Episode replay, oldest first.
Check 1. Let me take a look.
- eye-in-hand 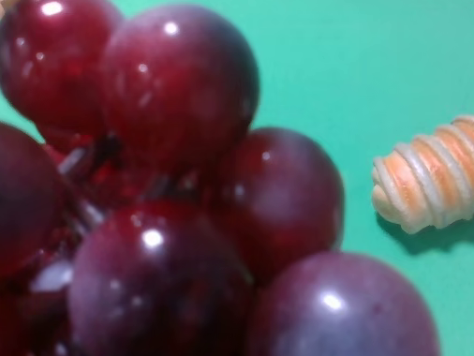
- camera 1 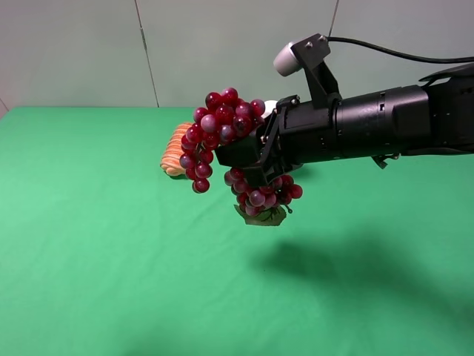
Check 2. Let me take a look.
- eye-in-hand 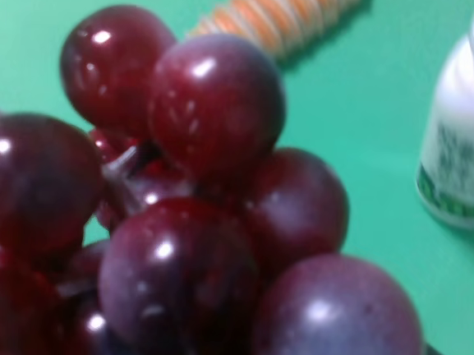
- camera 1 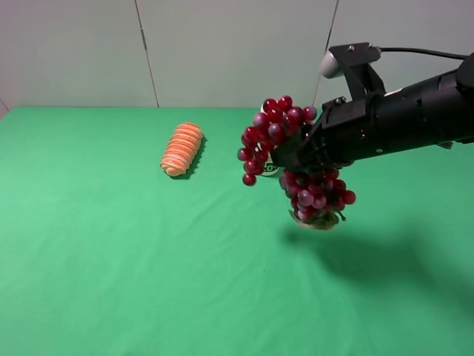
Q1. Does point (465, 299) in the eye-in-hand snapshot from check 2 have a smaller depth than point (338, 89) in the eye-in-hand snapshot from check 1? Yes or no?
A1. yes

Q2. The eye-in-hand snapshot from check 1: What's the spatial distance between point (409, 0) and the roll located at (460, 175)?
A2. 22.7 centimetres

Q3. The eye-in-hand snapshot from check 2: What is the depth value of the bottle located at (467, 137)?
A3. 20.0 centimetres

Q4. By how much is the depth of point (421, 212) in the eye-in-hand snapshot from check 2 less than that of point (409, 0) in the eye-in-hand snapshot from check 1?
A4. 20.0 centimetres

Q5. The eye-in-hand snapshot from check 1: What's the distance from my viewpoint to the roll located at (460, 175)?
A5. 32.0 centimetres

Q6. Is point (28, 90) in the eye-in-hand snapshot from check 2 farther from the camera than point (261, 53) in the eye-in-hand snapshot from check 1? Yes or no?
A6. no

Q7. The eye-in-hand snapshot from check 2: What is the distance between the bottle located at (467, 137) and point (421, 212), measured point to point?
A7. 9.7 centimetres

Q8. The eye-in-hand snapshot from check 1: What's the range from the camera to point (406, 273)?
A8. 32.9 centimetres

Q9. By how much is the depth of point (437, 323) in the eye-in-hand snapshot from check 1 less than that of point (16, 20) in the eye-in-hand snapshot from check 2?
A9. 13.5 centimetres

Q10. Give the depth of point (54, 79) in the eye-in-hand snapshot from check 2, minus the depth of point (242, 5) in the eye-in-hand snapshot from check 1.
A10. -13.6 centimetres

